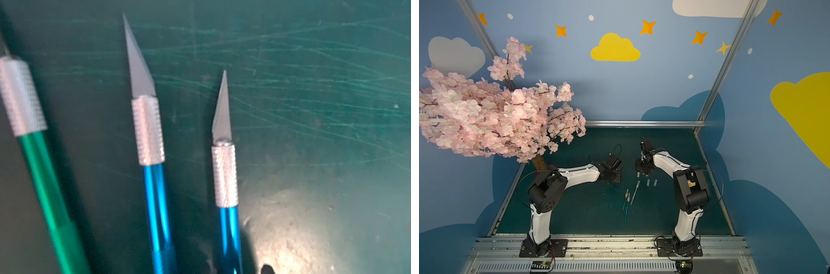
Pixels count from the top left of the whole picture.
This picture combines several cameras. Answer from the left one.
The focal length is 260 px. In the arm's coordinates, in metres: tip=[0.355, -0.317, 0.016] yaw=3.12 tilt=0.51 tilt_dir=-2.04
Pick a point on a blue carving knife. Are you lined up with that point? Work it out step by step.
Blue carving knife: pixel (226, 177)
Spot straight below the gripper: (238, 266)
Error right in the image ≈ -0.005 m
Error up in the image ≈ 0.031 m
Image right, in the arm's axes = (cos(yaw), sin(yaw)) = (cos(3.12), sin(3.12)) = (-1.000, 0.022)
Image up, in the arm's axes = (-sin(yaw), cos(yaw)) = (-0.022, -1.000)
Move = error right × image right + error up × image up = -0.005 × (-1.000, 0.022) + 0.031 × (-0.022, -1.000) = (0.004, -0.031) m
New position = tip + move = (0.355, -0.317) + (0.004, -0.031) = (0.359, -0.348) m
Distance to move = √(0.004² + (-0.031)²) = 0.031 m
Lined up (within 0.02 m)? 0.031 ≥ 0.02, so no
